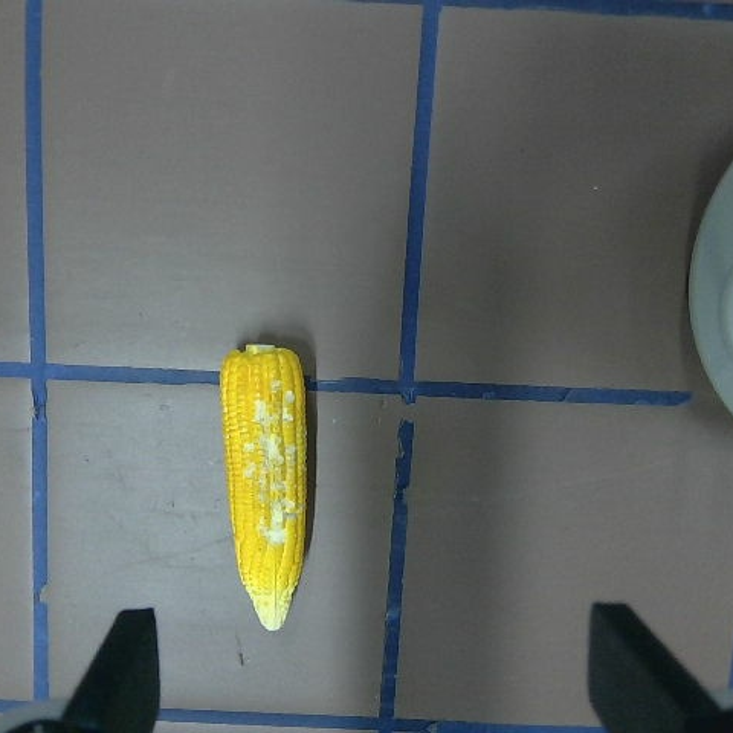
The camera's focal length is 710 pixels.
For the TCP to aim directly at the corn @ x=263, y=385, the required in-plane correction is 4.3cm to the left and 2.0cm up.
The axial distance from the jaws to the corn @ x=263, y=385 is 25.2cm.
